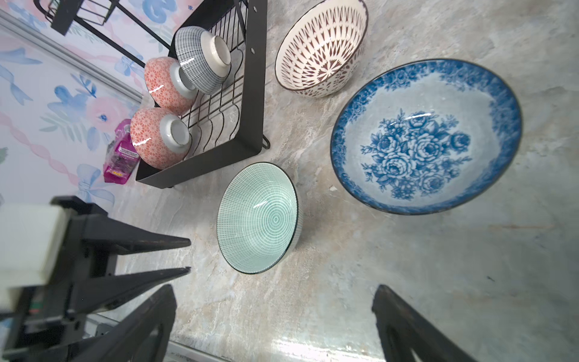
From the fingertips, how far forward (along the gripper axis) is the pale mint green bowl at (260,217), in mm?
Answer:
164 millimeters from the fingertips.
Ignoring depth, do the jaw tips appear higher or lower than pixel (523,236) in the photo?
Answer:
In the photo, the jaw tips appear lower than pixel (523,236).
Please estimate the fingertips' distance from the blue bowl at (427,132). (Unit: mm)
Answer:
191 millimeters.
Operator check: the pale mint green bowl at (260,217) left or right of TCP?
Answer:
Should be left.
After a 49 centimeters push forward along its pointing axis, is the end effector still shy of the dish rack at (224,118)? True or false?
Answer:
False
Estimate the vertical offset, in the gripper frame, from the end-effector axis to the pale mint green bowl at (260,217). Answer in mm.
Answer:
Go 77 millimeters down.
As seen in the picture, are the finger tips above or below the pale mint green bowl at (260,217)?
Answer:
The finger tips appear below the pale mint green bowl at (260,217) in the picture.
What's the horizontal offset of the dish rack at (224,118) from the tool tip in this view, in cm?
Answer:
Best guess: 11.4 centimeters to the left.
